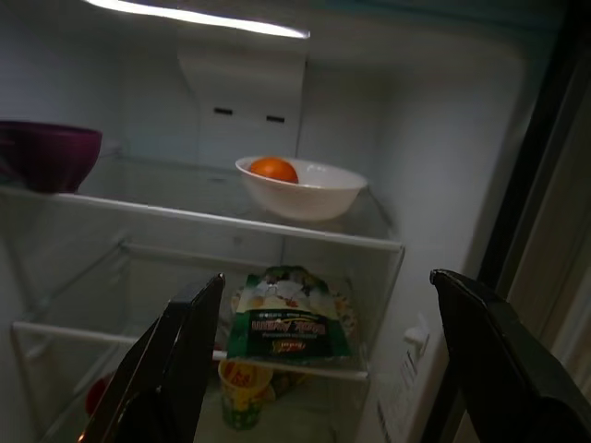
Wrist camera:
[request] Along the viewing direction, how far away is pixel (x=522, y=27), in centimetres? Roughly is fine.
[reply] 23cm
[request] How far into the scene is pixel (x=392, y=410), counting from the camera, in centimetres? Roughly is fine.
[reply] 37cm
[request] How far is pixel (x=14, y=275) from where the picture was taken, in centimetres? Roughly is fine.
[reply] 44cm
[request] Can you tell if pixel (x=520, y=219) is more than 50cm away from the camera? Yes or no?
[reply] no
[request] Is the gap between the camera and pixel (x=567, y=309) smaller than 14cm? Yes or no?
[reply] no
